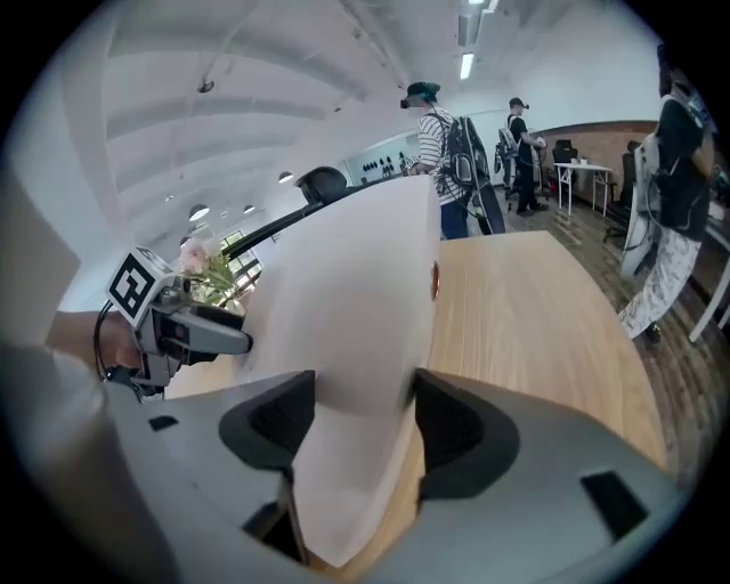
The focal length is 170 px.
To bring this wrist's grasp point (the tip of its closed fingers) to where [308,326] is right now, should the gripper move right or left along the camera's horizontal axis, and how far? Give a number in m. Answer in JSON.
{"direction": "left", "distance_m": 0.033}

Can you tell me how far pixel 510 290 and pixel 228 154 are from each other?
20.216 ft

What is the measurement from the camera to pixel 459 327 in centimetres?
24.5

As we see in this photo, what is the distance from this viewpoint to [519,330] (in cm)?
19.5

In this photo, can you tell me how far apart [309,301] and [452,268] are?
35.7 centimetres

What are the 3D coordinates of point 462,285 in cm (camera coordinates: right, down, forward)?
(19.9, -0.6, 31.8)

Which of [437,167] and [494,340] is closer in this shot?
[494,340]

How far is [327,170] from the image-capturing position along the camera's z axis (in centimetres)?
76.1

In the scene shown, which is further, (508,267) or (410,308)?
(508,267)

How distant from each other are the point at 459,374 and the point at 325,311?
0.189m

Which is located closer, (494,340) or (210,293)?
(494,340)

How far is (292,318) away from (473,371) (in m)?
0.219

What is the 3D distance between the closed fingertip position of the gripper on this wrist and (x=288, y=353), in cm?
5.4

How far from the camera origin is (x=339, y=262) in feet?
0.406

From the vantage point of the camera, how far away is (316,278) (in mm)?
129

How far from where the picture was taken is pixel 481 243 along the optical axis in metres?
0.415

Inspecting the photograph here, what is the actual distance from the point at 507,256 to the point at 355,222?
401 millimetres

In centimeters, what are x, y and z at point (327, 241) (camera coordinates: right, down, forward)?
(-3.0, -3.9, 13.8)

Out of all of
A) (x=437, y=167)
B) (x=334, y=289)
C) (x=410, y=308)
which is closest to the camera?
(x=410, y=308)

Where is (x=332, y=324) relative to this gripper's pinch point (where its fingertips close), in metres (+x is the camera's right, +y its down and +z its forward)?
(-0.014, -0.029, 0.004)

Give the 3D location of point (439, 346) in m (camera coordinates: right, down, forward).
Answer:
(0.112, 0.085, 0.235)

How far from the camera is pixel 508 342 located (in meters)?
0.190

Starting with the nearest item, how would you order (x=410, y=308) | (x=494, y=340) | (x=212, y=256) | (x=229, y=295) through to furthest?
(x=410, y=308)
(x=494, y=340)
(x=212, y=256)
(x=229, y=295)

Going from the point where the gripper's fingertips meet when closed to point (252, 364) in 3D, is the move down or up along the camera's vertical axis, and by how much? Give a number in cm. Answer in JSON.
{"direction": "down", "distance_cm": 2.2}

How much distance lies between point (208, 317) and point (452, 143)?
1372 mm

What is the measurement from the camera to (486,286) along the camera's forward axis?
11.34 inches

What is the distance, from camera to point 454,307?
28.3cm
